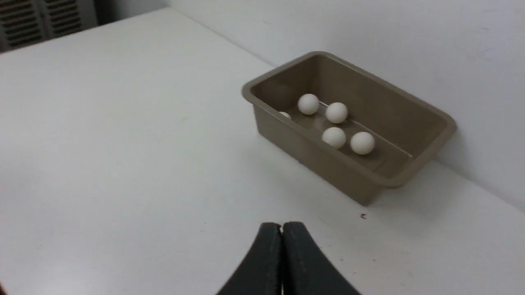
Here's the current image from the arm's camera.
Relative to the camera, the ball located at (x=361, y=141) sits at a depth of 63 cm.
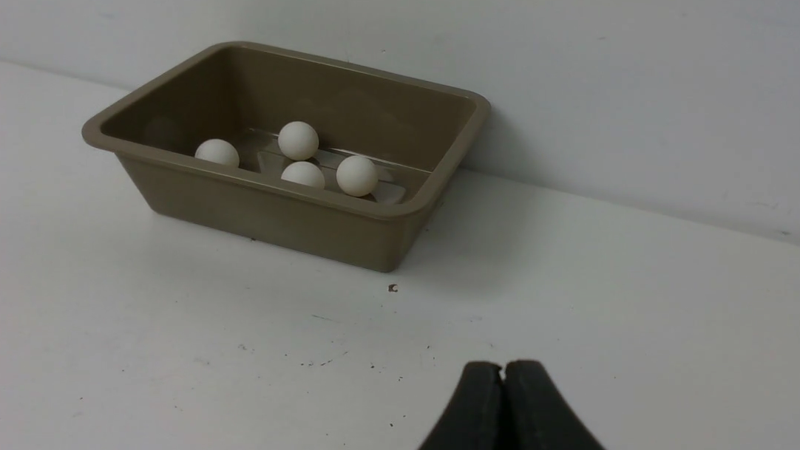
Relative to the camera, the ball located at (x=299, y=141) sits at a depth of 68 cm.
